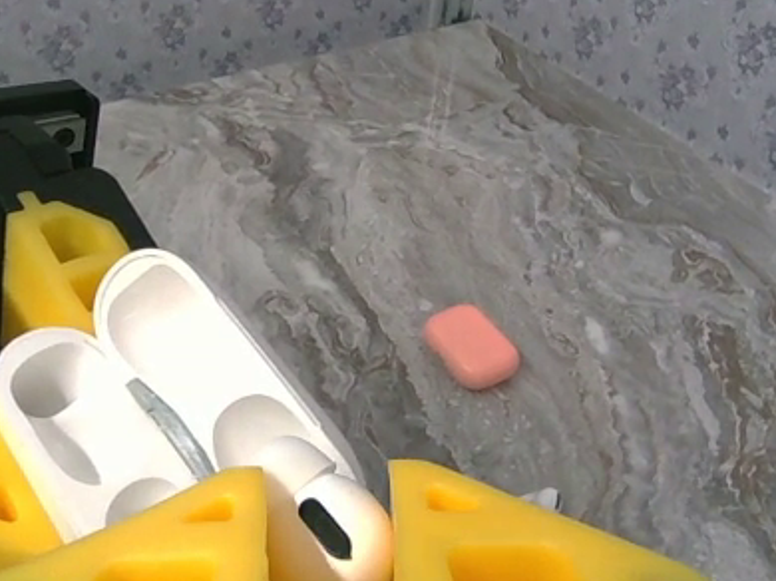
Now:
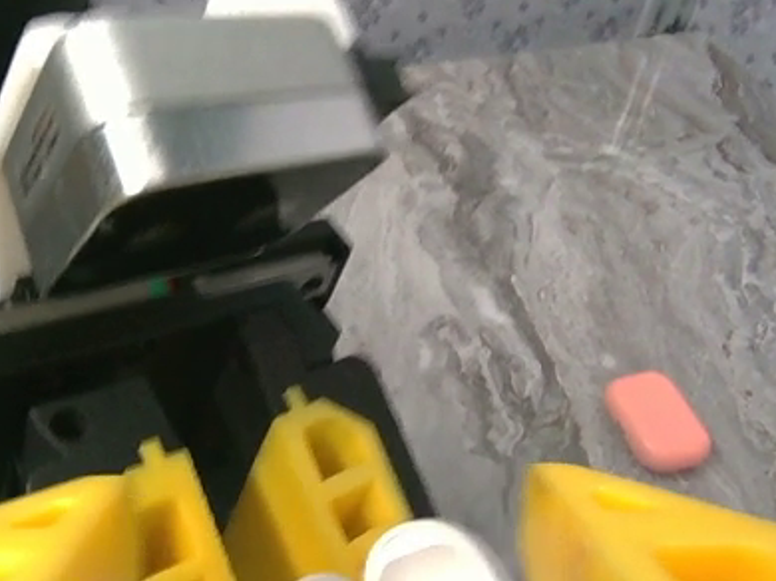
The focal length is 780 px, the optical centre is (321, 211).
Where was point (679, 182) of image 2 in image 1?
[474, 145]
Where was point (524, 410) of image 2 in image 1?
[353, 360]
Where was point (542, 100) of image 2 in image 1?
[345, 92]
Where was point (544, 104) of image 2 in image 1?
[347, 95]
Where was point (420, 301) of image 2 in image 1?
[247, 281]
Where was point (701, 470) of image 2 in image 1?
[514, 381]
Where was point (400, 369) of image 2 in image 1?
hidden
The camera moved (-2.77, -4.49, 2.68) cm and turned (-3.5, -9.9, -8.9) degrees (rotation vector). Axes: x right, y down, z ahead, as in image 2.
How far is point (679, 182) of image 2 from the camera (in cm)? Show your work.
Match in image 1: (474, 145)
Lens distortion: small
Corrected for the turn = (474, 145) rotated by (3.5, 9.9, 8.9) degrees = (634, 129)
Shift in y = 129 - 182 = -53 px
Pixels from centre = 129 - 211 = -82 px
Depth = (focal length * move down - pixels from centre * move ahead) / shift = (780 * (-4.49) - (-82) * 2.68) / (-53) = (-3502.2 - (-219.76)) / (-53) = -3282.44 / (-53) = 61.9 cm
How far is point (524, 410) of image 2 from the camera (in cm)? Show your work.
Match in image 1: (353, 360)
Lens distortion: small
Corrected for the turn = (353, 360) rotated by (3.5, 9.9, 8.9) degrees = (469, 327)
Shift in y = 327 - 410 = -83 px
Pixels from centre = 327 - 211 = 116 px
Depth = (focal length * move down - pixels from centre * move ahead) / shift = (780 * (-4.49) - 116 * 2.68) / (-83) = (-3502.2 - 310.88) / (-83) = -3813.08 / (-83) = 45.9 cm
